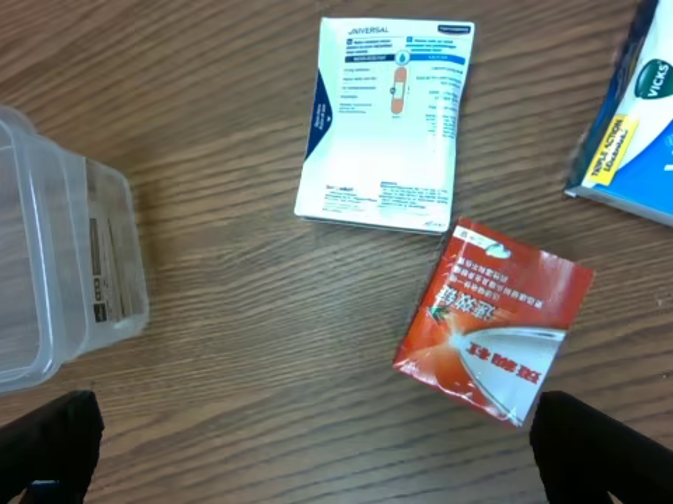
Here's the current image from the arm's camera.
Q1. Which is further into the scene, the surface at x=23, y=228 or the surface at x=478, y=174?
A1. the surface at x=23, y=228

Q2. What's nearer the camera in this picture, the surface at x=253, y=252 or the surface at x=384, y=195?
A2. the surface at x=384, y=195

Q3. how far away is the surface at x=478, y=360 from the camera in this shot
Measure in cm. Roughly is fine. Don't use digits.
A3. twenty-three centimetres

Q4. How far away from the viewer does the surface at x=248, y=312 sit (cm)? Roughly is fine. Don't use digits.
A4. twenty-nine centimetres

